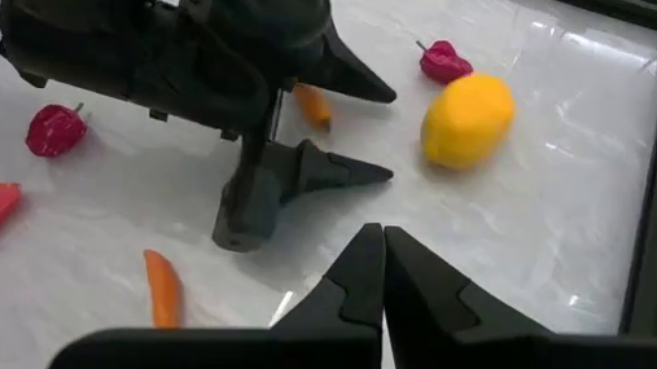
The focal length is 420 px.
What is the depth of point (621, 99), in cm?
31.0
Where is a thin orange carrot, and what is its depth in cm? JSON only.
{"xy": [314, 106], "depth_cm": 29.9}
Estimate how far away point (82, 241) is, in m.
0.259
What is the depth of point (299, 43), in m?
0.193
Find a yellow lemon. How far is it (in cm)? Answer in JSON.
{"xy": [467, 121], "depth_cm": 25.1}
